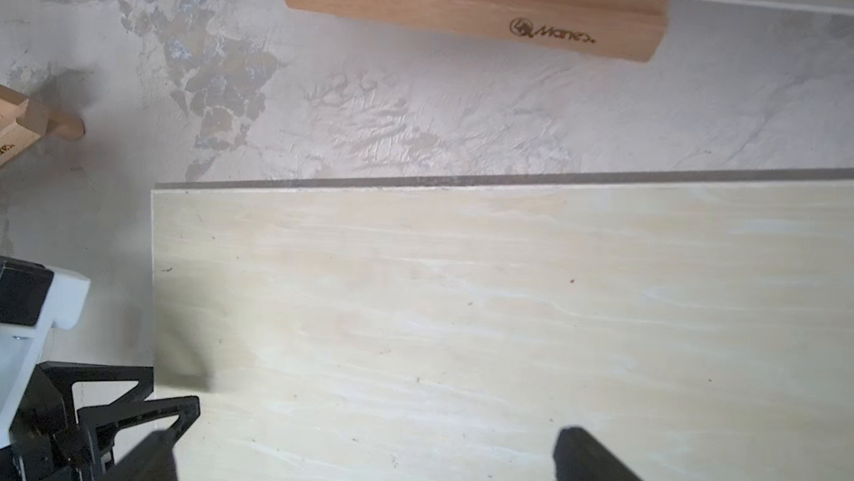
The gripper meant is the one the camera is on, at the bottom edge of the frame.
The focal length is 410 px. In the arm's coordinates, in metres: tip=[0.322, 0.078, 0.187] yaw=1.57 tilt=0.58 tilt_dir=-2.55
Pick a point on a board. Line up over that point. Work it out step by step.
Board: at (391, 333)
Spot straight below the gripper: (462, 314)
Gap right in the image: about -0.045 m
Gap up in the image: about -0.015 m
Image right, in the arm's axes = (cos(yaw), sin(yaw)) = (cos(1.57), sin(1.57)) = (0.001, 1.000)
Image up, in the arm's axes = (-sin(yaw), cos(yaw)) = (-1.000, 0.001)
Move = gap right * image right + gap up * image up = -0.045 * (0.001, 1.000) + (-0.015) * (-1.000, 0.001) = (0.015, -0.045) m
New position = tip + move = (0.322, 0.078) + (0.015, -0.045) = (0.337, 0.033) m
Length of the move = sqrt(0.015^2 + (-0.045)^2) = 0.047 m
Already lined up (within 0.02 m)? 0.047 >= 0.02, so no
